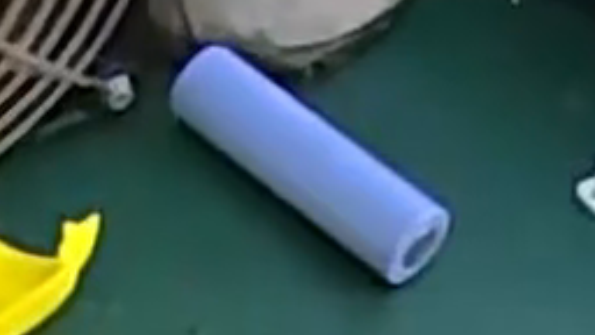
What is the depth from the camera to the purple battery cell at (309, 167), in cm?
36.4
